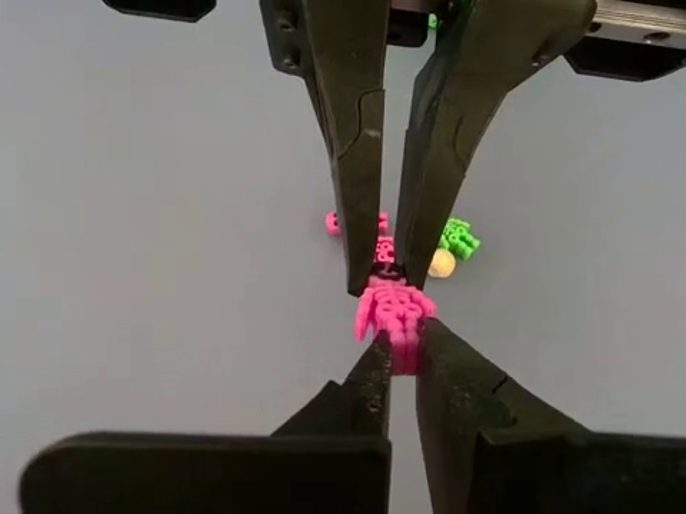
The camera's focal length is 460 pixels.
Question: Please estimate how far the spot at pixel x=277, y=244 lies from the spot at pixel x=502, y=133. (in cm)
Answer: Approx. 15.8 centimeters

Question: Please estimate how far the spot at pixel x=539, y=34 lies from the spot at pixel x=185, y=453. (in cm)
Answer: Approx. 11.5 centimeters

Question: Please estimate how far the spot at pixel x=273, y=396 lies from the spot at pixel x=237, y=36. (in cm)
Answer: Approx. 25.9 centimeters

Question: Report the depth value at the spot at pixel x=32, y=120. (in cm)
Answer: Approx. 30.9 centimeters

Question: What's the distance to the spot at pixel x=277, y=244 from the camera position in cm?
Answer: Approx. 26.4 centimeters

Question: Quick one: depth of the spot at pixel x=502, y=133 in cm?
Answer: Approx. 29.4 centimeters

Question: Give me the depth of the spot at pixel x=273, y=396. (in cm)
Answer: Approx. 22.8 centimeters

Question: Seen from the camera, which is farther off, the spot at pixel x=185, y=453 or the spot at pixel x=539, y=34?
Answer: The spot at pixel x=539, y=34

